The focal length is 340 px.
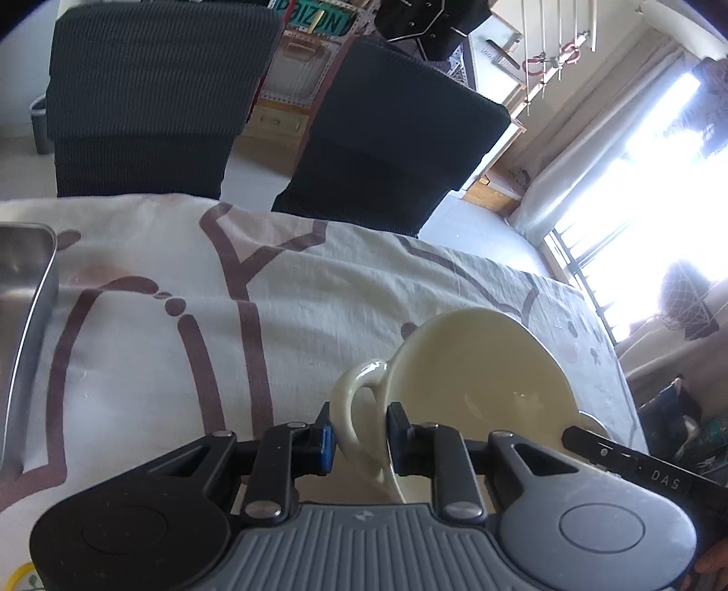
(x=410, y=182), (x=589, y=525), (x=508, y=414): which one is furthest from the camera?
(x=410, y=182)

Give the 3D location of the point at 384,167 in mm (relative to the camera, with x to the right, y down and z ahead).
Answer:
(49, -374, 709)

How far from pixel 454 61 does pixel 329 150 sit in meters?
1.24

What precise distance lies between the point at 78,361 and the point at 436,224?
1.90 metres

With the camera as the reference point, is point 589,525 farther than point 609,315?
No

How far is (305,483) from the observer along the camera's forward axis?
166 millimetres

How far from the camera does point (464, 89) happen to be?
53.2 centimetres

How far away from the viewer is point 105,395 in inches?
5.36

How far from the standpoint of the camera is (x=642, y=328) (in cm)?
163.5

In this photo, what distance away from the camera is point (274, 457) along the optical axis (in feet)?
0.26

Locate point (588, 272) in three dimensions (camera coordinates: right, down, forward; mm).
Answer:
(1739, -463, 2180)

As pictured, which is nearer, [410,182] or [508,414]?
[508,414]

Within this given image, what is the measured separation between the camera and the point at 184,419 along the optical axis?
153mm

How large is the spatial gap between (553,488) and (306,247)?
22.3 centimetres

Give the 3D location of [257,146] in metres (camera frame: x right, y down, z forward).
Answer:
(-0.524, -0.931, 1.459)

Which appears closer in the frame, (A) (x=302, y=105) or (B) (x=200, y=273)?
(B) (x=200, y=273)

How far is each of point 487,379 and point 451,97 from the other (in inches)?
24.24

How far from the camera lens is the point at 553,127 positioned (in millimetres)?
2053

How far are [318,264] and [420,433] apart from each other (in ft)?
0.54

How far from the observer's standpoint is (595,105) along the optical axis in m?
1.70

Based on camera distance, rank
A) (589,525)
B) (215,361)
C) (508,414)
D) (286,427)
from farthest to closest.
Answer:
1. (508,414)
2. (215,361)
3. (286,427)
4. (589,525)

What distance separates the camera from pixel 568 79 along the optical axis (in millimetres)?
1674

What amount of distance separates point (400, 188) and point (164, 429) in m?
0.76
